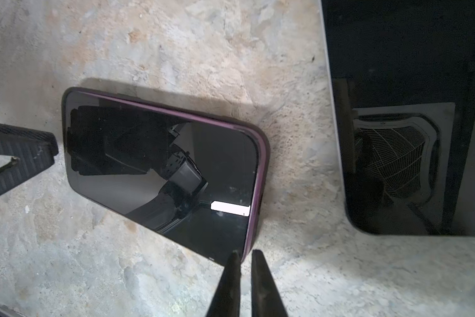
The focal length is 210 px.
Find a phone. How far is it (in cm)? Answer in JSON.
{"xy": [172, 166], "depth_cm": 11.8}
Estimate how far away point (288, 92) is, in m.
0.104
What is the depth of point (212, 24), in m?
0.113
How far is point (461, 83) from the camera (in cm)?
7.5
